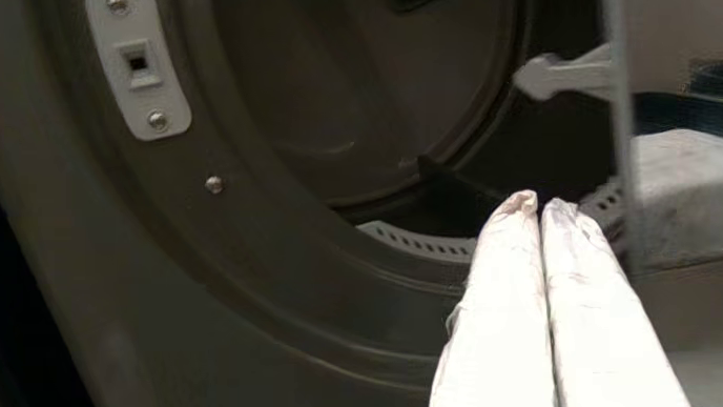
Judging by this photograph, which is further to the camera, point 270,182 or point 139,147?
point 270,182

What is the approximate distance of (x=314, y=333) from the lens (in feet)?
1.521

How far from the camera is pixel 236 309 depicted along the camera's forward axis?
1.450 ft

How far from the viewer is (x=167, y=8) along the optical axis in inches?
15.94

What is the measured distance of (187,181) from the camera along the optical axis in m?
0.424

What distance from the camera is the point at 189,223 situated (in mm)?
428

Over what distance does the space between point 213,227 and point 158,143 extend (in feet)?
0.188

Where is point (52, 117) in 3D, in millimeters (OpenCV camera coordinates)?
(-159, -44, 397)

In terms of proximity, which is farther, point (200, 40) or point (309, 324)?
point (309, 324)

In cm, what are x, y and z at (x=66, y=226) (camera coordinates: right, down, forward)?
(-15.8, 1.4, 40.6)

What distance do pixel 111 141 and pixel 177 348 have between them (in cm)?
12.5

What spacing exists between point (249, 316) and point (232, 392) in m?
0.050

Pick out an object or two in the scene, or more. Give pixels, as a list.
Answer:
- open dryer door (705, 143)
- dryer drum (349, 38)

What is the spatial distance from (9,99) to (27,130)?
17 millimetres

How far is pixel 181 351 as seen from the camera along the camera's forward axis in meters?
0.432

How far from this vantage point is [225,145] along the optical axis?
43.0 cm

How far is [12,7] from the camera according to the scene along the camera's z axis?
38.4 centimetres
